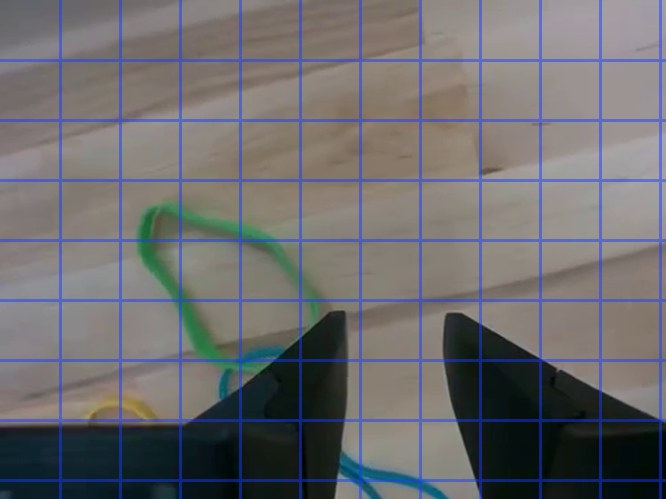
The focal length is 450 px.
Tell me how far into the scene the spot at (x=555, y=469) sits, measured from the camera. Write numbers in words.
six centimetres
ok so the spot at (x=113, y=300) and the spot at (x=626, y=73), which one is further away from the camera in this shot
the spot at (x=113, y=300)
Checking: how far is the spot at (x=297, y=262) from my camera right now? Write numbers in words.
sixteen centimetres
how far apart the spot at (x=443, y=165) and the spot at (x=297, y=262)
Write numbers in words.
six centimetres
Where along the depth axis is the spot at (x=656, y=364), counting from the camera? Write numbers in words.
fifteen centimetres
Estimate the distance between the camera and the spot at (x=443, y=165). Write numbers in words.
fifteen centimetres
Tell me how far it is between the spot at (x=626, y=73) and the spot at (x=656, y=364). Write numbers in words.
ten centimetres
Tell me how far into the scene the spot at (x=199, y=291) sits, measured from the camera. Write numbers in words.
sixteen centimetres
